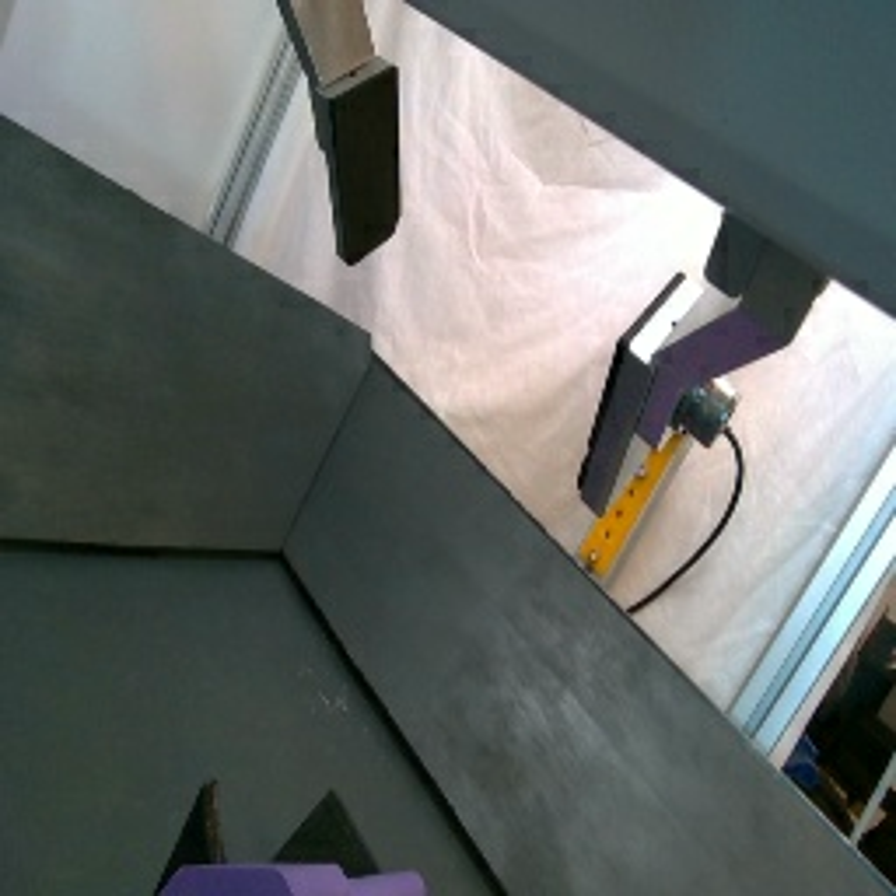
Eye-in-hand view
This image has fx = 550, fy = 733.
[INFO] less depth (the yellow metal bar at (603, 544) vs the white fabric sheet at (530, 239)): yellow metal bar
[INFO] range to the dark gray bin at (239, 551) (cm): 47.8
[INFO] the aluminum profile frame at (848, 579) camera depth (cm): 45.4
